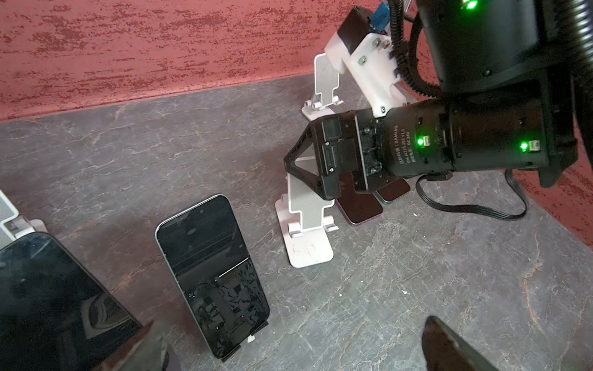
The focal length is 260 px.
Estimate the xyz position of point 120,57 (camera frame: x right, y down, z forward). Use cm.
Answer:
(-32.9, -22.4, 47.8)

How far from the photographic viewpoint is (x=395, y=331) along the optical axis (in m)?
0.334

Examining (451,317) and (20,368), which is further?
(451,317)

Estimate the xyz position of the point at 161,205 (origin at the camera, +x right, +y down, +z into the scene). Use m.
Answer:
(-0.203, 0.029, 0.387)

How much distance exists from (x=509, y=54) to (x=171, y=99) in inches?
21.89

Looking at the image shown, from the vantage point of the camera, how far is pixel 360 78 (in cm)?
22.7

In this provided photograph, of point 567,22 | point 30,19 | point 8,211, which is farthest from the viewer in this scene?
point 30,19

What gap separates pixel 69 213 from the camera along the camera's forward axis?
0.356 metres

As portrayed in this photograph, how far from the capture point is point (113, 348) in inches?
7.84

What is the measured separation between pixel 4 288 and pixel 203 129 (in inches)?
14.66

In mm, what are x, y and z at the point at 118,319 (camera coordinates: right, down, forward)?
(-141, 98, 202)

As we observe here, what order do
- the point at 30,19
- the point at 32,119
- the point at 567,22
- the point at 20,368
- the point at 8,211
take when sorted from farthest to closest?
the point at 32,119 > the point at 30,19 > the point at 8,211 > the point at 20,368 > the point at 567,22

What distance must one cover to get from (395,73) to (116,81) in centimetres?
53.2

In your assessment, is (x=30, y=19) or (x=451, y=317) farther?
(x=30, y=19)

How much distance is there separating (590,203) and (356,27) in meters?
0.615

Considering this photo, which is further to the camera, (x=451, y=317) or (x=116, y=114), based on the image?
(x=116, y=114)

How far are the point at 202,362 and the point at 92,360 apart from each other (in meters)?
0.120

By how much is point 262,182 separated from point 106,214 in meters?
0.230

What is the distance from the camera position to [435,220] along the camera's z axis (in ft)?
1.498

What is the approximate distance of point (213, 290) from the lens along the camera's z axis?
0.815 ft

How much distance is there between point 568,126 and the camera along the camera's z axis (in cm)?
14.9

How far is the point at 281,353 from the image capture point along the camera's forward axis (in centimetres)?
30.0

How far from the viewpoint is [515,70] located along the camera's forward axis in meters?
0.136
